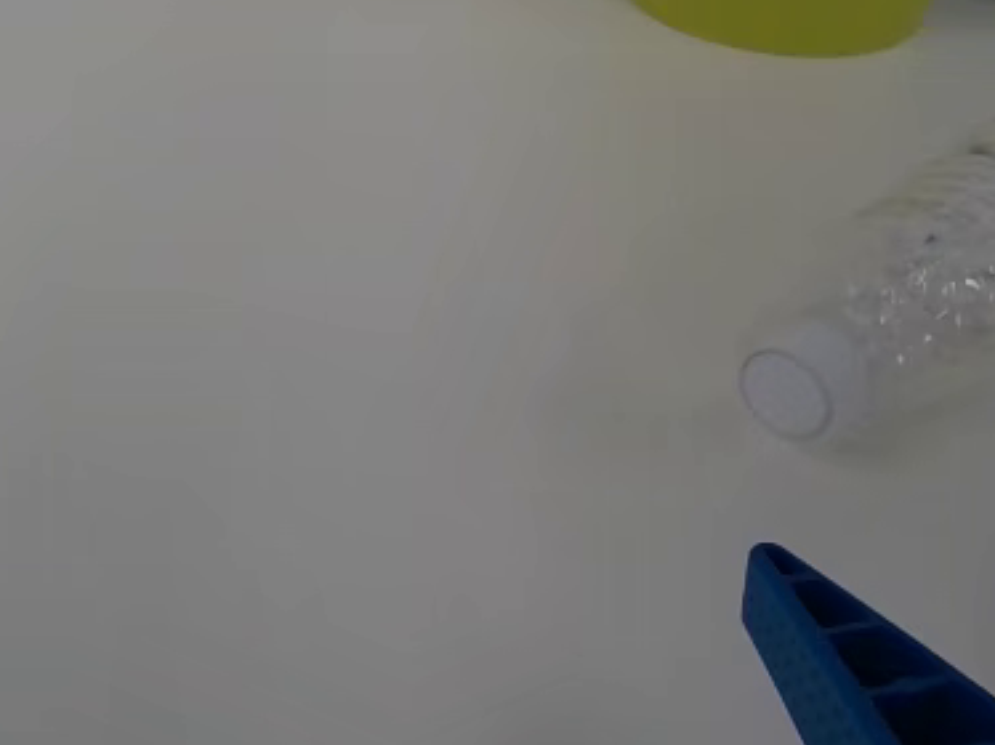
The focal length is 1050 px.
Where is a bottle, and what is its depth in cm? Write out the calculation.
Position in the image: (921, 291)
Edge pixels: (850, 224), (964, 381)
Apparent size = √((964 − 850)² + (381 − 224)²) = 194 px
Actual size ≈ 5.8 cm
Distance = focal length × actual size ÷ apparent size = 1050 × 5.8 ÷ 194 = 31.4 cm
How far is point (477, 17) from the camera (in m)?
0.552
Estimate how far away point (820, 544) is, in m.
0.288
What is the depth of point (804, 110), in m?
0.476
